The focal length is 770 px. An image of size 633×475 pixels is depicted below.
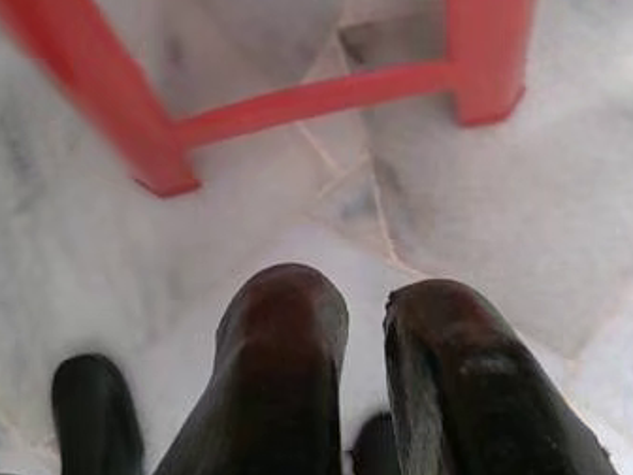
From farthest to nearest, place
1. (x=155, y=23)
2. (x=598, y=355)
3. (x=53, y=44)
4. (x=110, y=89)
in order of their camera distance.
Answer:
(x=155, y=23) → (x=598, y=355) → (x=110, y=89) → (x=53, y=44)

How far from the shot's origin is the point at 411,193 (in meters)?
0.609

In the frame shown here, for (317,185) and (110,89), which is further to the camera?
(317,185)

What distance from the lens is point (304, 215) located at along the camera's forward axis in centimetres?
62.1

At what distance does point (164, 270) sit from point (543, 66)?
0.354 m

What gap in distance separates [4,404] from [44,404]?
37 mm

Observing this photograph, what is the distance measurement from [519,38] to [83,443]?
431 millimetres

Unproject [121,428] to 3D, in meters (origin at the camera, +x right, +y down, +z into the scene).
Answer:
(-0.155, 0.152, 0.597)

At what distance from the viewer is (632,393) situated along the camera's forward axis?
578 mm

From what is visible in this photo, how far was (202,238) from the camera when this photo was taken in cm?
63.5

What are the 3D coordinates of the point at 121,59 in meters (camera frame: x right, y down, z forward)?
(-0.108, -0.098, 0.421)

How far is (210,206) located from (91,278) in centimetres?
12.0

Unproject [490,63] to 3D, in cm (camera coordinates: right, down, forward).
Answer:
(11.3, -11.3, 49.3)

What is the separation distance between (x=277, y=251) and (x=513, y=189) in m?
0.195

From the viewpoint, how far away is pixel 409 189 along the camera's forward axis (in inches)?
24.00

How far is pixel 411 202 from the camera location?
608 millimetres

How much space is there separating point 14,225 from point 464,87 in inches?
15.76

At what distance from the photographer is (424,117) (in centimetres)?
61.4

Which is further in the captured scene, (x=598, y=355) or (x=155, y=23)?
(x=155, y=23)

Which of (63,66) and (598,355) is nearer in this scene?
(63,66)

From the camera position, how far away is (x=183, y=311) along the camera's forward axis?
0.632 m

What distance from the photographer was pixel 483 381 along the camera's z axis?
0.069 meters

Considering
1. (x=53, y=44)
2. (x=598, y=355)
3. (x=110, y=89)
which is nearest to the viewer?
(x=53, y=44)
